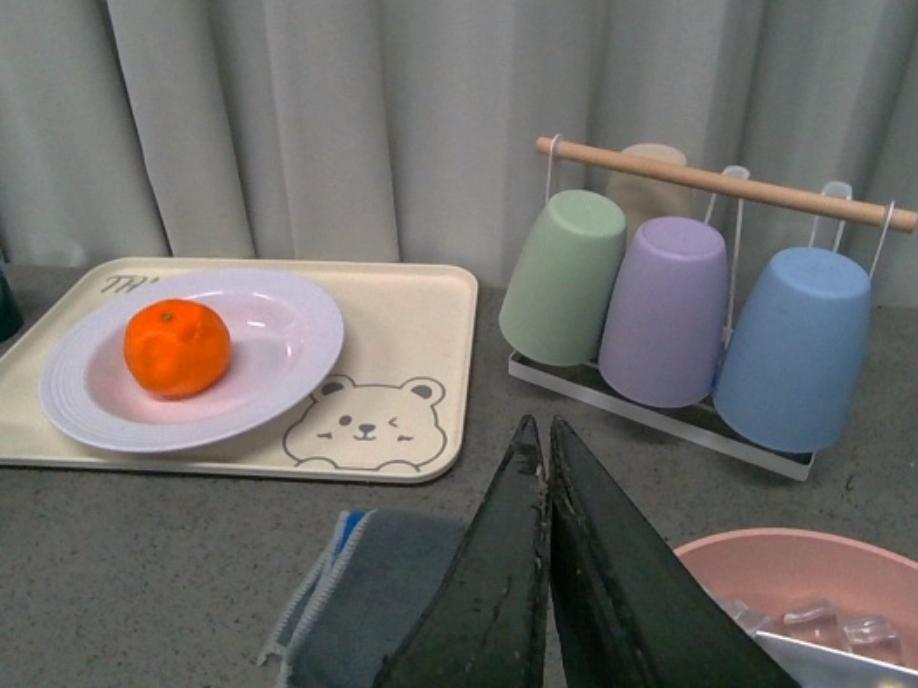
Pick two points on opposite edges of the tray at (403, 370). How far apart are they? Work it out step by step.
Actual span ~ 38.7 cm
Opposite edges: (4, 354), (468, 376)
Apparent span = sqrt((468 - 4)**2 + (376 - 354)**2) = 465 px
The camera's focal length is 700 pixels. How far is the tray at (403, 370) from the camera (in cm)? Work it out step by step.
Distance from the camera = focal length * actual span / apparent span = 700 * 38.7 / 465 = 58.3 cm
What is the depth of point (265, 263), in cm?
69.7
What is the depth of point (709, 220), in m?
0.503
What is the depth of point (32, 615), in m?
0.383
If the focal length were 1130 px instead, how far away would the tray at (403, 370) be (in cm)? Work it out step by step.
Distance from the camera = focal length * actual span / apparent span = 1130 * 38.7 / 465 = 94.0 cm
